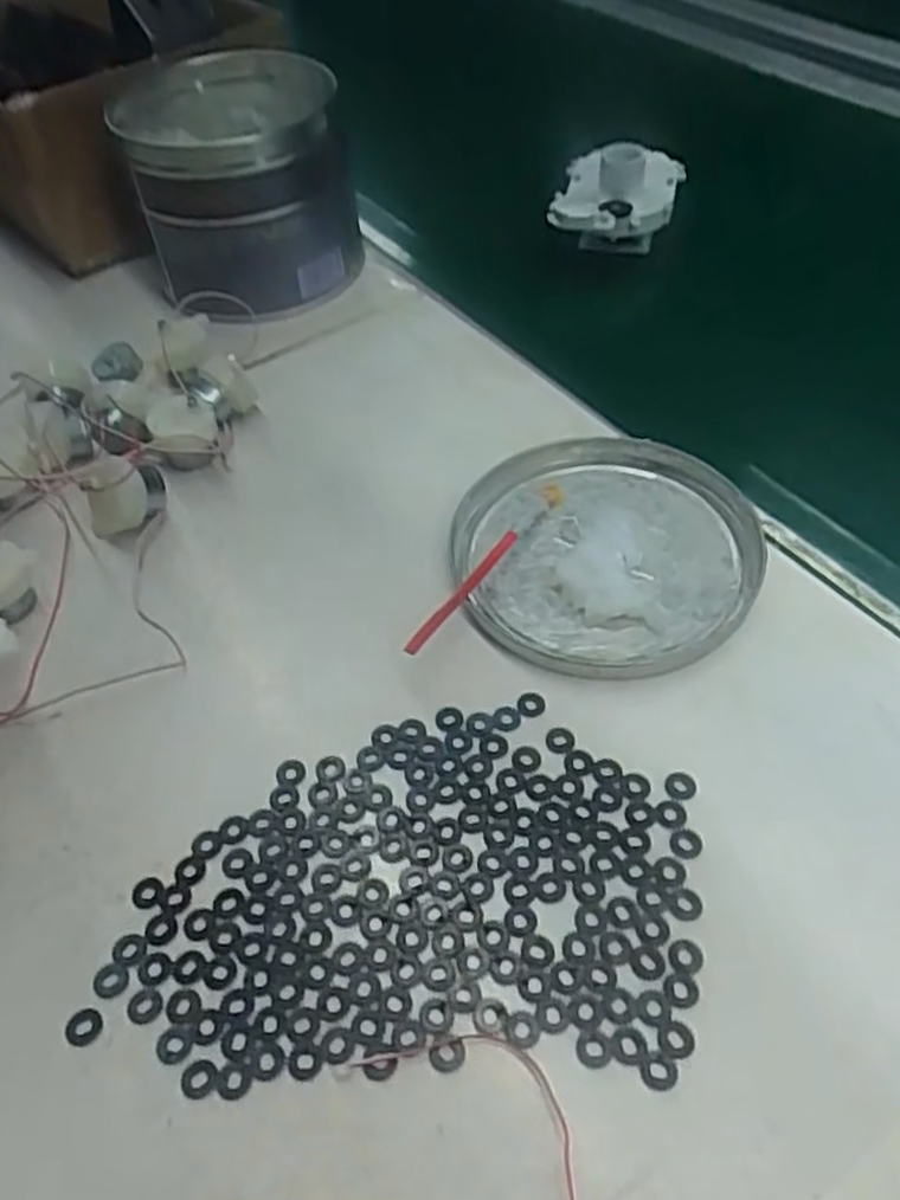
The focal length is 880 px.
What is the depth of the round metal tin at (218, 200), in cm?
53.1
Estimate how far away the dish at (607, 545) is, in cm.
38.4
